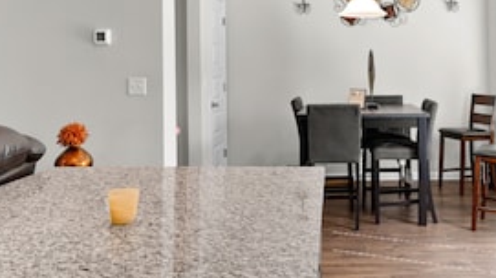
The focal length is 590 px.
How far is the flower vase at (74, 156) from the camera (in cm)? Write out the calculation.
Edges: (53, 162), (94, 162)
Actual size ≈ 18.7 cm
Size in the image = 94 - 53 = 41 px
Depth = focal length · actual size / size in the image = 590 · 18.7 / 41 = 269.1 cm
